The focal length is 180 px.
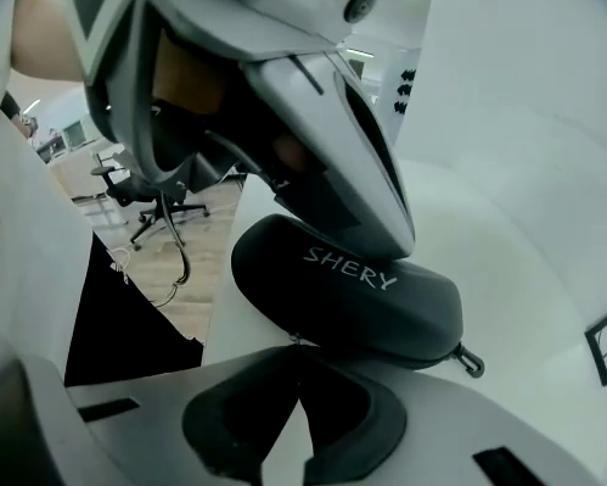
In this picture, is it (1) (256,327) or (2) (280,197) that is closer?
(2) (280,197)

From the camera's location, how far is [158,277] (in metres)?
1.018

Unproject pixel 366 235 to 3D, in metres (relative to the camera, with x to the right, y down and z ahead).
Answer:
(0.026, -0.003, 0.074)

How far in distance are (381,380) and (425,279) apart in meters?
0.080

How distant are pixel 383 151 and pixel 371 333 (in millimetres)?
100

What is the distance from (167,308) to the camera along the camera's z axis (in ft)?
2.900

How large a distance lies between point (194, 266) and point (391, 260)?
4.198ft

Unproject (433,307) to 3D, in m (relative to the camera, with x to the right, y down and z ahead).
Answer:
(0.086, 0.041, 0.101)

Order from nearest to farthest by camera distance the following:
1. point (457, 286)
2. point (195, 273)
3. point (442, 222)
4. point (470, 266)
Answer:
point (457, 286)
point (470, 266)
point (442, 222)
point (195, 273)

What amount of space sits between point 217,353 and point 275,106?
139 millimetres

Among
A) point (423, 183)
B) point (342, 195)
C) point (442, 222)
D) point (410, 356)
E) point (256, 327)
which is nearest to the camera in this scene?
point (342, 195)

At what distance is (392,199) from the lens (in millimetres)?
68

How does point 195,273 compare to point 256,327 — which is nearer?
point 256,327

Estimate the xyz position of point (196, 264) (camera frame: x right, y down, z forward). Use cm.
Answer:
(-71.6, 13.9, 111.5)

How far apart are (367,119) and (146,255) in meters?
1.609

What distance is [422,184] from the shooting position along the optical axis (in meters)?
0.363

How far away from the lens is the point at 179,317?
86.1 centimetres

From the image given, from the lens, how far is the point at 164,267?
3.523 ft

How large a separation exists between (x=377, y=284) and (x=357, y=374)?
2.12 inches

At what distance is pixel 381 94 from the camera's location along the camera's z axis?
3.677 m

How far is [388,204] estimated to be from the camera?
0.217 feet

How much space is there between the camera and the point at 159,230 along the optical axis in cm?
130.4

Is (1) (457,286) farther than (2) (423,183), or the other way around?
(2) (423,183)
